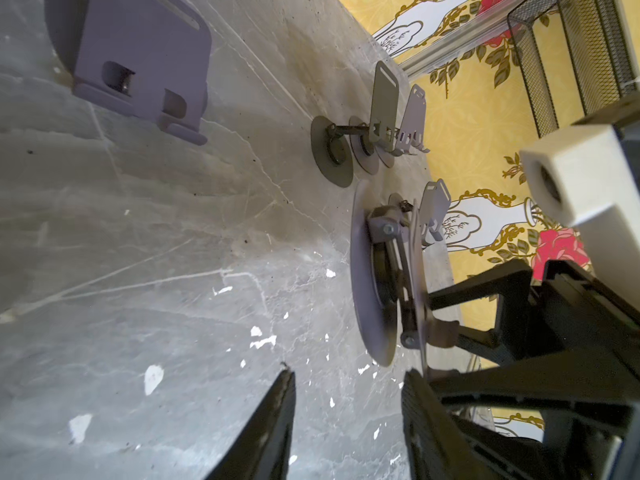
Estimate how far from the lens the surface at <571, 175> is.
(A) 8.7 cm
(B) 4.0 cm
A
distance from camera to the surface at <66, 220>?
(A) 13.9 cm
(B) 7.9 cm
A
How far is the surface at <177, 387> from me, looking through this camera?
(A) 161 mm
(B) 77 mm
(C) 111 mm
A
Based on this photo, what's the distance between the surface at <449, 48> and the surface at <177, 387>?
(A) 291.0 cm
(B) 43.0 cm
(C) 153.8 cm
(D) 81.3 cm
D
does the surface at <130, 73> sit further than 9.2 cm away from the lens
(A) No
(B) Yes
B
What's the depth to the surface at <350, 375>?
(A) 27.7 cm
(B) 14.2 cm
A
